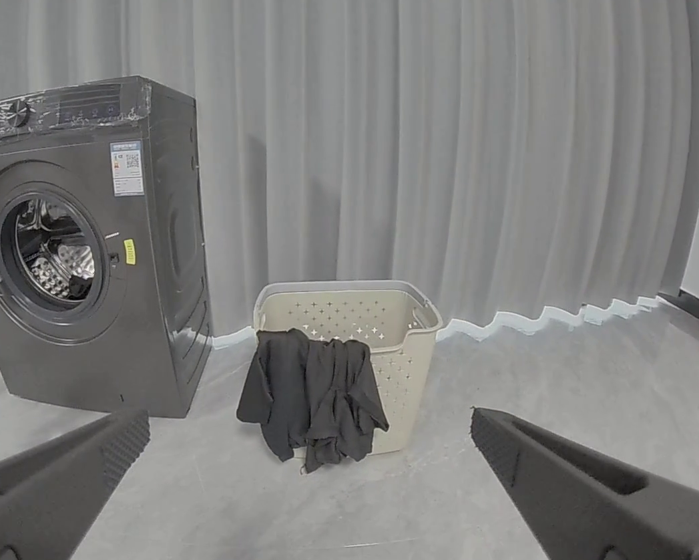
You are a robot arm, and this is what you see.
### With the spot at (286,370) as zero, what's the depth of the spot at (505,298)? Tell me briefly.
Roughly 71.6 cm farther from the camera.

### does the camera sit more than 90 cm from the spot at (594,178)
Yep

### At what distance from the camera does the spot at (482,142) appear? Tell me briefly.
About 108.0 cm.

